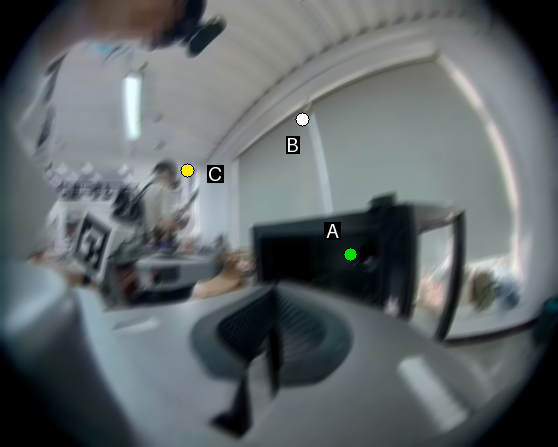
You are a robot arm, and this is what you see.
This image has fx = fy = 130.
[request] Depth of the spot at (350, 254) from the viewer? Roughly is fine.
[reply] approximately 0.5 meters
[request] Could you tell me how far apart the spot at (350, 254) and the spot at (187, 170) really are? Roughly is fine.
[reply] approximately 3.6 meters
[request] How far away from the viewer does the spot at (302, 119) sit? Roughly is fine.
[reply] approximately 1.4 meters
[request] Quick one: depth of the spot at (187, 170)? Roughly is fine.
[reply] approximately 2.8 meters
